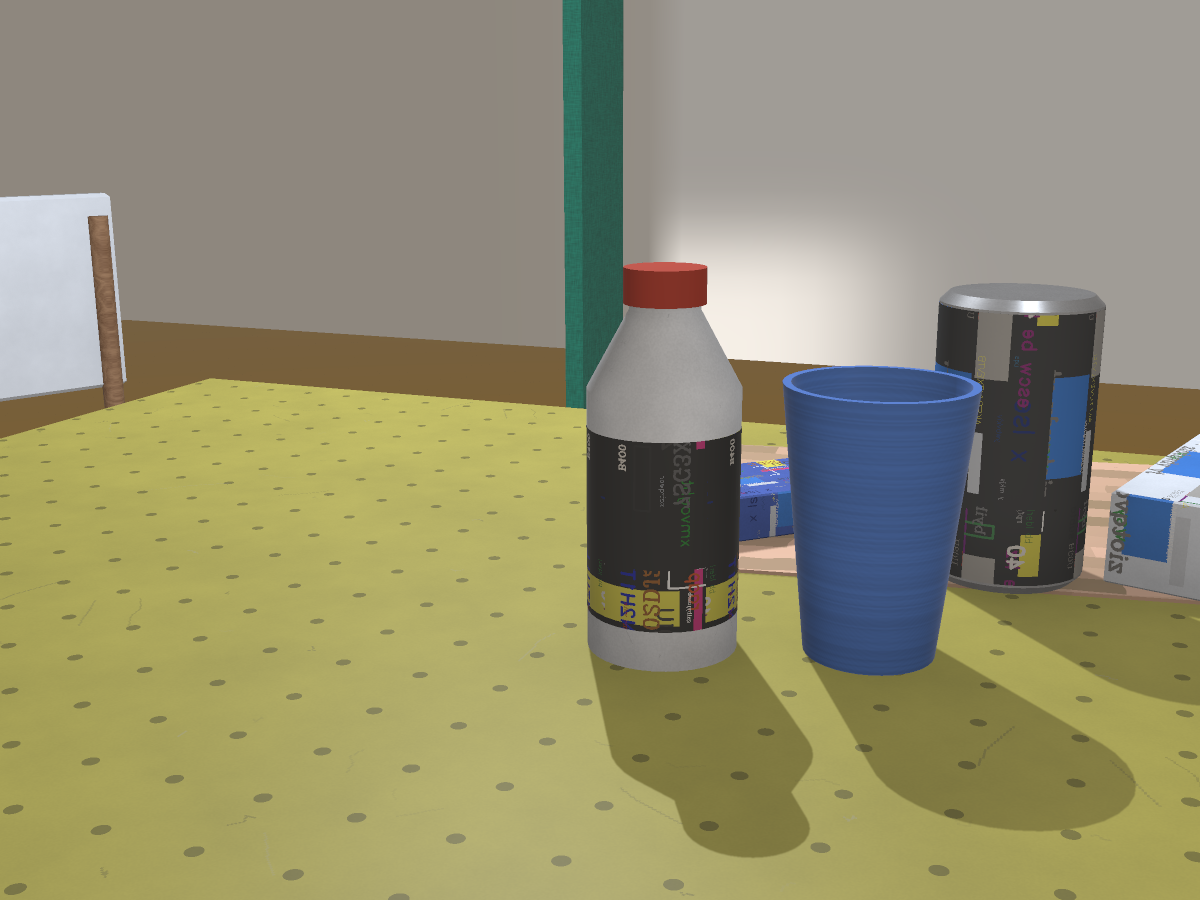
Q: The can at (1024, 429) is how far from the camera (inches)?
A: Maybe 21.1 in.
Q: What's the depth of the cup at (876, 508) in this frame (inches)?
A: That's 18.1 in.
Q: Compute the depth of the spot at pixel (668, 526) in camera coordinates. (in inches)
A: Around 18.6 in.
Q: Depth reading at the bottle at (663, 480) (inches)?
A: That's 18.4 in.
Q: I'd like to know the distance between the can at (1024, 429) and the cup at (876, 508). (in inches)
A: About 4.4 in, straight-line.
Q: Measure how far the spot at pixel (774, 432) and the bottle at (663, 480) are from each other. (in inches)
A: Straight line: 15.4 in.
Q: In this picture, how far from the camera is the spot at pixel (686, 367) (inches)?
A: Approximately 18.3 in.
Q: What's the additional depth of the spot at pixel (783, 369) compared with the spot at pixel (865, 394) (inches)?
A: Around 182.3 in deeper.
